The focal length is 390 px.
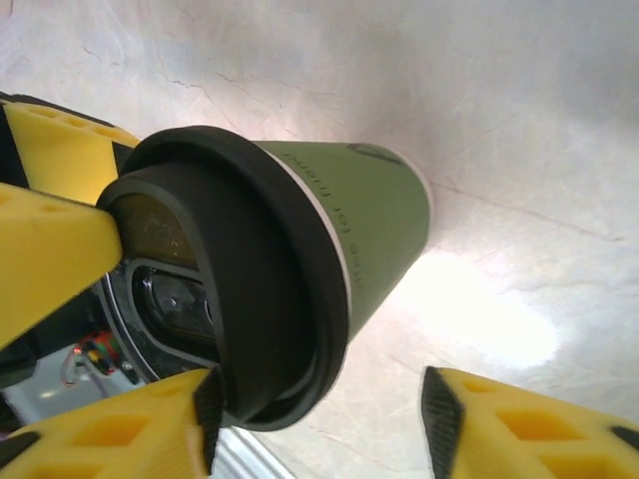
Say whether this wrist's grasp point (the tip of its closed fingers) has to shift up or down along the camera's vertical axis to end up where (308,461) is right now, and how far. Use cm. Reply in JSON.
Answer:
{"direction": "down", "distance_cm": 12.6}

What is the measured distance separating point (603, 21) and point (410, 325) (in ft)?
0.476

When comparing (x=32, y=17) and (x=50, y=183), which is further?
(x=32, y=17)

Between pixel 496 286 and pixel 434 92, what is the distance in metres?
0.088

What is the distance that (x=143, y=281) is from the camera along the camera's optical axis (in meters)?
0.111

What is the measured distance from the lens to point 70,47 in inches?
12.34

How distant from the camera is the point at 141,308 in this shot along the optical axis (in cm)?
11.4

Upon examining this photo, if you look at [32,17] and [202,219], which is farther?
[32,17]

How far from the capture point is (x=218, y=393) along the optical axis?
8.8 centimetres

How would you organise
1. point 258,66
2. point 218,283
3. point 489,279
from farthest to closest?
point 258,66 → point 489,279 → point 218,283

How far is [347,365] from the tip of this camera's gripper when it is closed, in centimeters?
15.0

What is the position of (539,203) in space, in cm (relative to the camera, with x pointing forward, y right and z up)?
(15.3, 8.8, 1.5)

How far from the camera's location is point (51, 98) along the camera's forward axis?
35.5 cm

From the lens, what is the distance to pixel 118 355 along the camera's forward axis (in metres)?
0.415

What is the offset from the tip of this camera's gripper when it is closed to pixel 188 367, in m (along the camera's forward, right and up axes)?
(0.020, -0.038, -0.001)

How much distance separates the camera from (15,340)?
0.344 m

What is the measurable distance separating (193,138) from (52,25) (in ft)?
1.080

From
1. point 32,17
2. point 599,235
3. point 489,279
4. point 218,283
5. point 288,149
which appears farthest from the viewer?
point 32,17

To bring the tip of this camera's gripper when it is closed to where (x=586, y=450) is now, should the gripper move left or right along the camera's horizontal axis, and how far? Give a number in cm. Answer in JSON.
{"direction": "right", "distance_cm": 3.8}

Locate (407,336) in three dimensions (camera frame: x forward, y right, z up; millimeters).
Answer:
(206, 49, -50)

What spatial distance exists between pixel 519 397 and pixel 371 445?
197mm

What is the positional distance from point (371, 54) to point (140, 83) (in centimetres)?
18.1

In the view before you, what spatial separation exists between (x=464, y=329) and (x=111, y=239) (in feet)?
0.511

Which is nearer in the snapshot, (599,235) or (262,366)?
(262,366)

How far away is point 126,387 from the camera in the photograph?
44.1 centimetres

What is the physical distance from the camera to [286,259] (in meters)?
0.086

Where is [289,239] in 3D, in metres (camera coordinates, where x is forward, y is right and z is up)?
(0.085, -0.006, 0.000)
